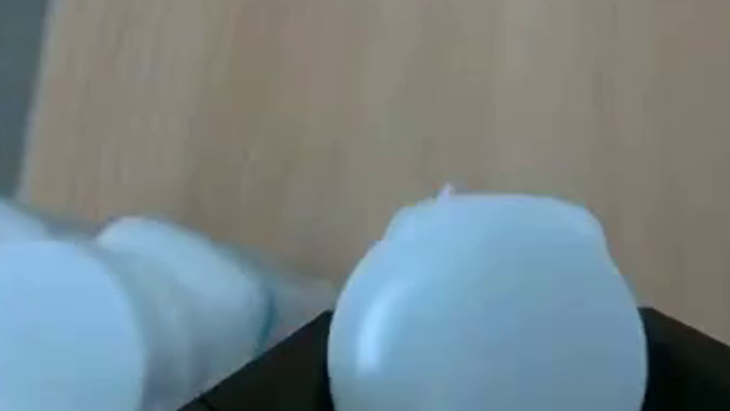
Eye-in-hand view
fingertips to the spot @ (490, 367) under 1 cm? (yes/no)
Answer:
no
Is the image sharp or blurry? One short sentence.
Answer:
The image is rather blurry.
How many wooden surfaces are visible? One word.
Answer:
One
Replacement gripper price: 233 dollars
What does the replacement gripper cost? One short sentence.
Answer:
The replacement gripper costs 233 dollars.
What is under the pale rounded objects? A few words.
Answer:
A light wooden surface
